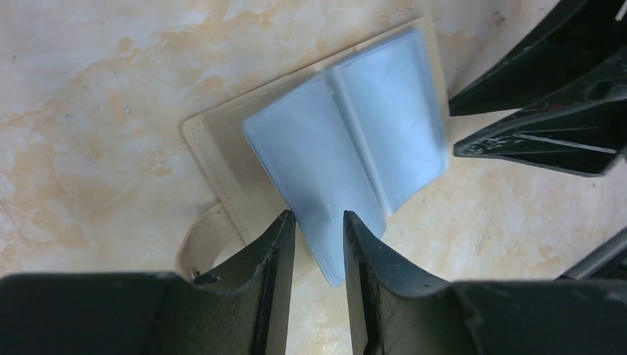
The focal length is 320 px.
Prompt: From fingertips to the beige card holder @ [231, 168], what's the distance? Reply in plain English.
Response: The fingertips are 5 cm from the beige card holder @ [231, 168].

